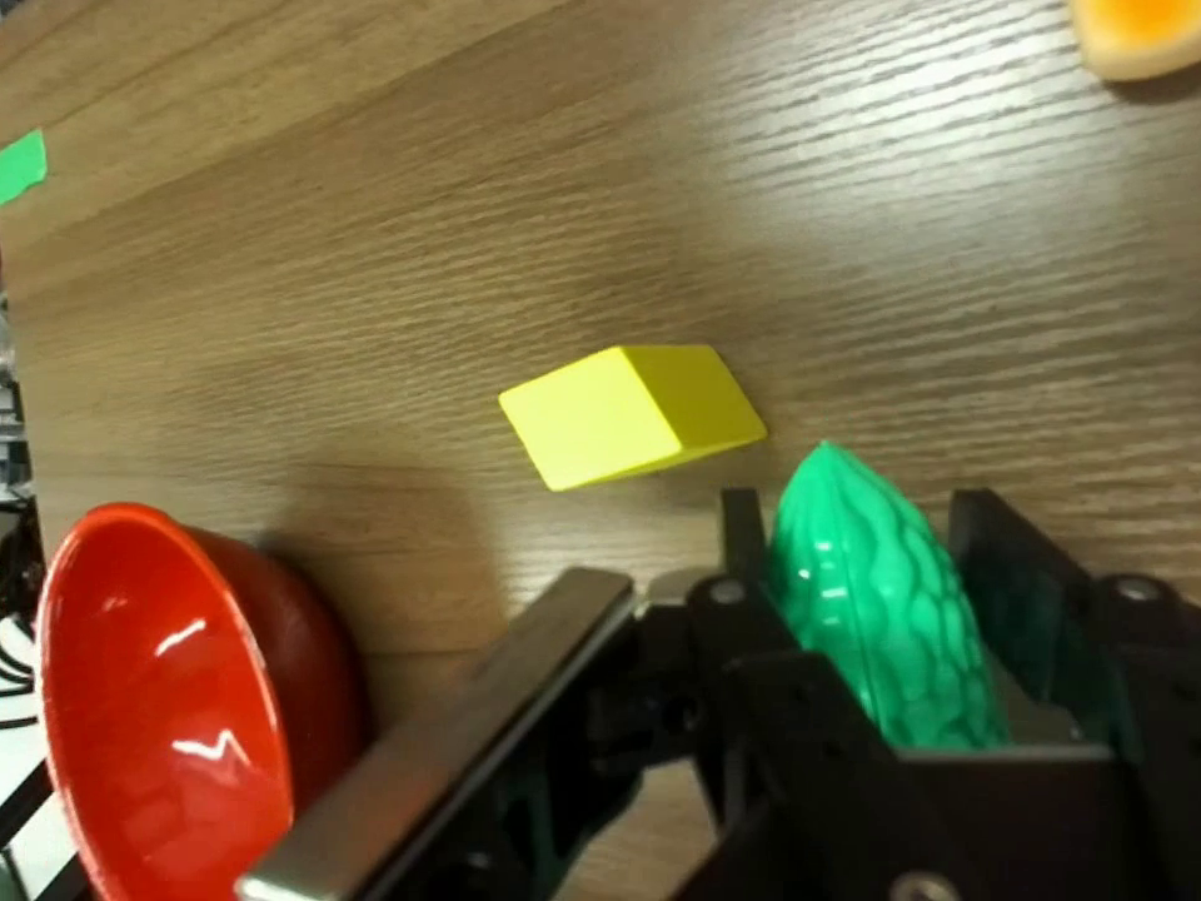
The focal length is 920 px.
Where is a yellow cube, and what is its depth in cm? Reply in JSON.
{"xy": [632, 418], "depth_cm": 20.2}
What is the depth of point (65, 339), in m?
0.420
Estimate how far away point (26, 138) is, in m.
0.422
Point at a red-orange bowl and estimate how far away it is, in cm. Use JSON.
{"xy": [178, 713], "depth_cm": 36.6}
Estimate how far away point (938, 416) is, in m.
0.212
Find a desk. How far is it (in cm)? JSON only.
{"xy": [344, 237], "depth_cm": 31.1}
